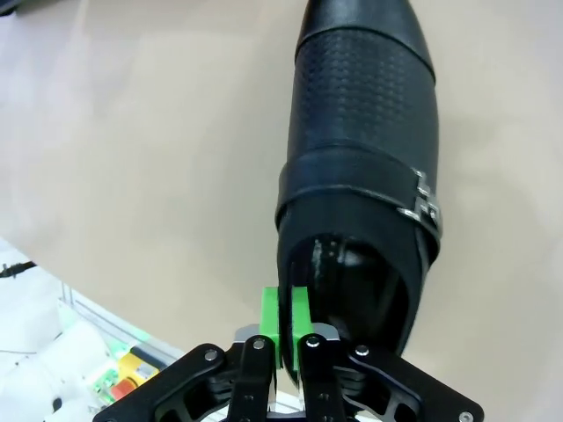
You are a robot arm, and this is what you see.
the point at (390, 269) camera depth: 12.4 cm
sensor-to-point at (448, 113) distance: 18.0 cm
depth to the point at (522, 38): 14.6 cm
